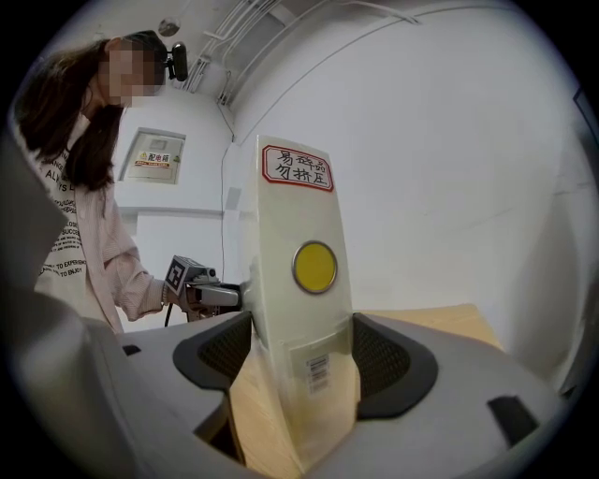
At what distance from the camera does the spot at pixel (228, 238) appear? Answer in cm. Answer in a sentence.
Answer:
The spot at pixel (228, 238) sits 101 cm from the camera.
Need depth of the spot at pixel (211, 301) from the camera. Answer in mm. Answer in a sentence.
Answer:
The spot at pixel (211, 301) sits 210 mm from the camera.
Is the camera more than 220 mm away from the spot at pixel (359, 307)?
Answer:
yes
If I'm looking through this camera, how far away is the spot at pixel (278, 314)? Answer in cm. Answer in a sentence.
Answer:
The spot at pixel (278, 314) is at a depth of 8 cm.
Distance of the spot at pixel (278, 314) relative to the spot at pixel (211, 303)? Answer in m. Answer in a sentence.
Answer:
The estimated distance from the spot at pixel (278, 314) to the spot at pixel (211, 303) is 0.20 m.
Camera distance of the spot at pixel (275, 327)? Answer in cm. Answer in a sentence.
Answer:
The estimated depth of the spot at pixel (275, 327) from the camera is 8 cm.
